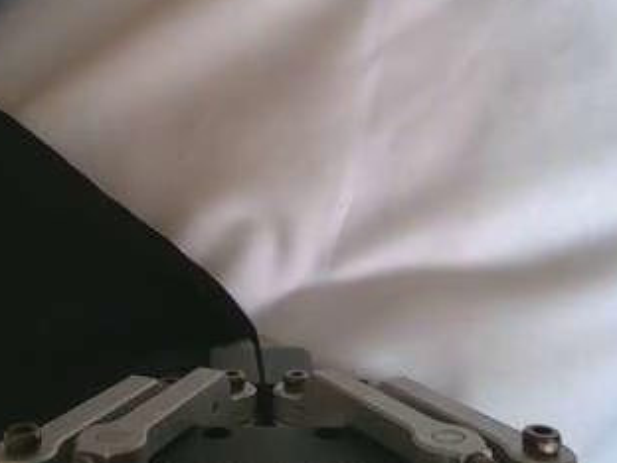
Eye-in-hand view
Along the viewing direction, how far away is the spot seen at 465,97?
10.5 in
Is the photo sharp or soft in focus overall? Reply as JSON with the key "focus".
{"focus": "soft"}
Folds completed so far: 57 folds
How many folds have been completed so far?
So far, 57 folds have been completed.
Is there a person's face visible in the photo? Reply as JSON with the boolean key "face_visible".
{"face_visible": false}
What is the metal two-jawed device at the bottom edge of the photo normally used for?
It is normally used for gripping and holding objects.
